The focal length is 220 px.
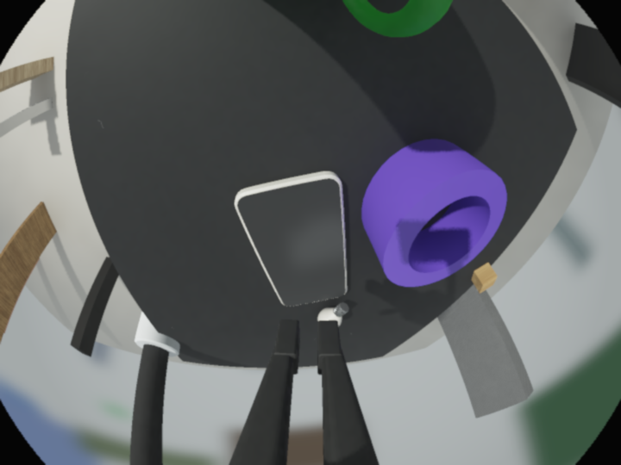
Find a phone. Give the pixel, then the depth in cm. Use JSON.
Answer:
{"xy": [298, 235], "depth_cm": 16.7}

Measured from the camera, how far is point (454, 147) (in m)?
0.122

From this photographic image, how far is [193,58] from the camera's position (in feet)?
0.262

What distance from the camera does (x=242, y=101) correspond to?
0.340 ft

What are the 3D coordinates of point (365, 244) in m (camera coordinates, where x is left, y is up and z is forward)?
(-0.050, -0.011, 0.197)

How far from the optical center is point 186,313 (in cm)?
24.4

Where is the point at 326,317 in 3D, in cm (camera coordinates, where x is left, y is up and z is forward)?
(-1.9, -10.2, 24.9)

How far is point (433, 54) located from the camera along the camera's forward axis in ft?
0.296

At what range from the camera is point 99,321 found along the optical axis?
3.218 feet

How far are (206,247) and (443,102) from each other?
0.711 ft

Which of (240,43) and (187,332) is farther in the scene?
(187,332)

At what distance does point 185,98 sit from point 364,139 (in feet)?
0.371

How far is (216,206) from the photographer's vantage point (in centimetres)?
14.8

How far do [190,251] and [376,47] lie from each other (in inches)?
8.10

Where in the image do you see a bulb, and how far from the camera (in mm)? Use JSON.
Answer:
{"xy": [334, 313], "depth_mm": 247}

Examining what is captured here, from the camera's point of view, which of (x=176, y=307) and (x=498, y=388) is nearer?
(x=176, y=307)

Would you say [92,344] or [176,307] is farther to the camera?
[92,344]

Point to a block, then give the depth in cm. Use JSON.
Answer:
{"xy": [484, 277], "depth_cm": 26.7}

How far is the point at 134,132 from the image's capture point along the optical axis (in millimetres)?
98

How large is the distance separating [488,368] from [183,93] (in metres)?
1.906
